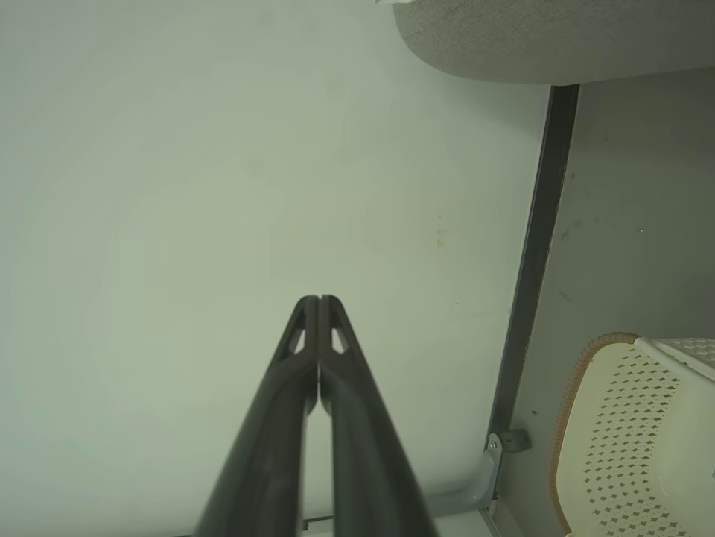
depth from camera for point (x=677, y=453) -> 0.462 m
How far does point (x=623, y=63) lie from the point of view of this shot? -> 0.338 m
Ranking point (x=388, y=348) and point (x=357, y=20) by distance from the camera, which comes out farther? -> point (x=388, y=348)
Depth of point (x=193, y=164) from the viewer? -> 0.524 m
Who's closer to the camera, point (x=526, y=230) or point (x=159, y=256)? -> point (x=159, y=256)
